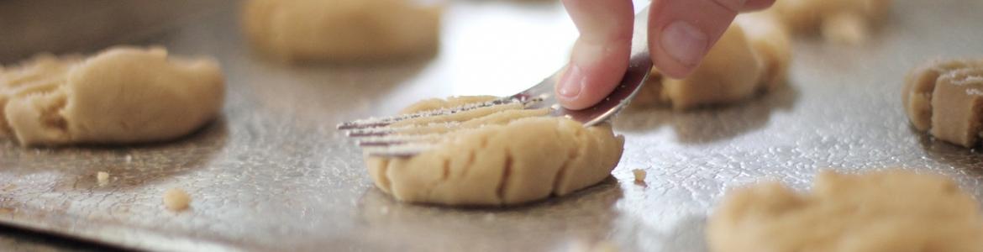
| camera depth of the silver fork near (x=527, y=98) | 33.0 cm |
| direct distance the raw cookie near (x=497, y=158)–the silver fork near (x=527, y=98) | 3.8 cm |
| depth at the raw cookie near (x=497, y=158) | 29.5 cm |
